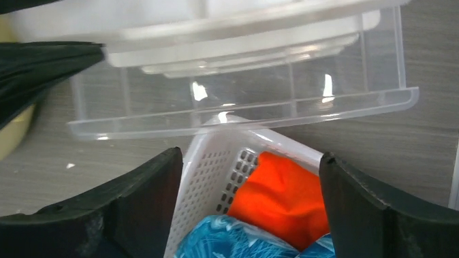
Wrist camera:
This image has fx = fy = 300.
Lateral offset, tool tip to the cloth at (277,202)? 2.5 cm right
How much left-right adjustment before the fingers are lined up with the white perforated basket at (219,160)? 3.9 cm left
How deep is the cloth at (277,202) relative to the fingertips, in the gripper's pointing direction? 4.1 cm
